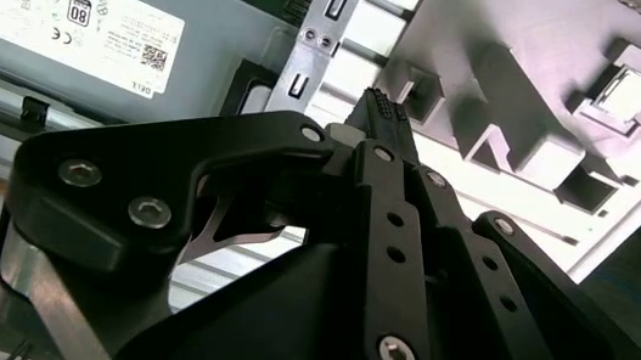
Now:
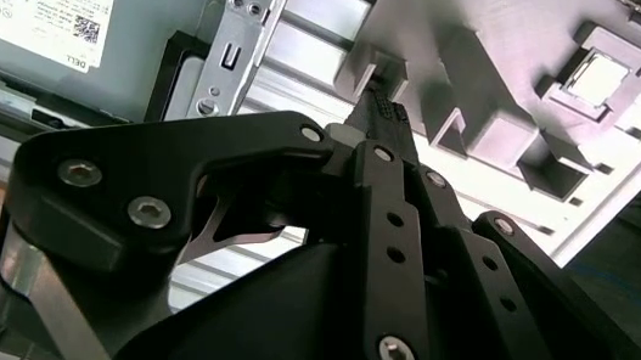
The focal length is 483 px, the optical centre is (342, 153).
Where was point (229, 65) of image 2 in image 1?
[295, 93]
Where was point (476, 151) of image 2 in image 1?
[520, 170]
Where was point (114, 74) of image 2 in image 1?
[179, 100]
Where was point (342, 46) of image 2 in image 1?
[376, 62]
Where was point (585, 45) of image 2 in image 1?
[617, 62]
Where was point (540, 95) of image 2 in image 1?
[571, 110]
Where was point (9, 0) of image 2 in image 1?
[80, 30]
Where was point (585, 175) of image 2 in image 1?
[615, 189]
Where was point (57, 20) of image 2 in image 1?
[126, 48]
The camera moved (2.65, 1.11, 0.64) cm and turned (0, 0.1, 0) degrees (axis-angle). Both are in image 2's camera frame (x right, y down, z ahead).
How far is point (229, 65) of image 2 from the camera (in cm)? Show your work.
Same point in image 1: (295, 93)
Lens distortion: small
With the camera's turn undone = (295, 93) rotated by (0, -0.1, 0) degrees = (294, 93)
Shift in x = 294 - 229 = 65 px
Pixels from centre = 294 - 342 = -48 px
Depth = (focal length · move right - pixels from centre · move ahead) / shift = (483 · 2.65 - (-48) · 0.64) / 65 = (1279.95 - (-30.72)) / 65 = 1310.67 / 65 = 20.2 cm
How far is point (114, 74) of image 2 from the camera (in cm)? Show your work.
Same point in image 1: (179, 100)
Lens distortion: small
With the camera's turn undone = (179, 100) rotated by (0, -0.1, 0) degrees = (178, 100)
Shift in x = 178 - 114 = 64 px
Pixels from centre = 178 - 342 = -164 px
Depth = (focal length · move right - pixels from centre · move ahead) / shift = (483 · 2.65 - (-164) · 0.64) / 64 = (1279.95 - (-104.96)) / 64 = 1384.91 / 64 = 21.6 cm
